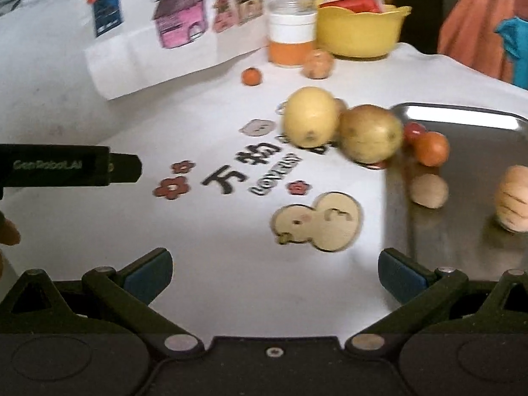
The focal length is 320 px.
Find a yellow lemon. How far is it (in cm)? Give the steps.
Position in the image: (310, 117)
Edges: (306, 148), (315, 86)
Apparent span = √((315 − 306)² + (148 − 86)²) = 63 px
Actual span ≈ 5.9 cm
Depth = focal length × actual span / apparent span = 320 × 5.9 / 63 = 30.0 cm
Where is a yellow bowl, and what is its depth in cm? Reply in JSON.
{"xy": [360, 30], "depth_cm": 48.1}
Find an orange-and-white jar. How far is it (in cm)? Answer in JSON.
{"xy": [292, 34], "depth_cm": 47.0}
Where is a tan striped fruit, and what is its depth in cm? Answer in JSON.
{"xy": [520, 199], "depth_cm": 17.2}
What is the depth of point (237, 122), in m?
0.35
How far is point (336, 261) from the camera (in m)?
0.20
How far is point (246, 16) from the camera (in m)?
0.44
